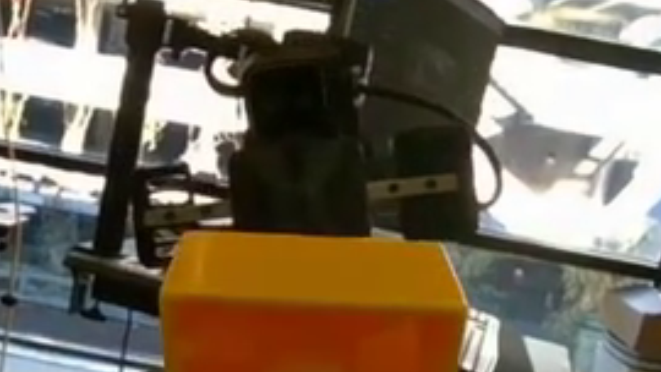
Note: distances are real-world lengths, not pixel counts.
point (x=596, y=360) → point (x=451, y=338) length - 3.69 metres
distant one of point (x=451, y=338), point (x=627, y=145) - point (x=627, y=145)
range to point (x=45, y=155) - 3.38 metres
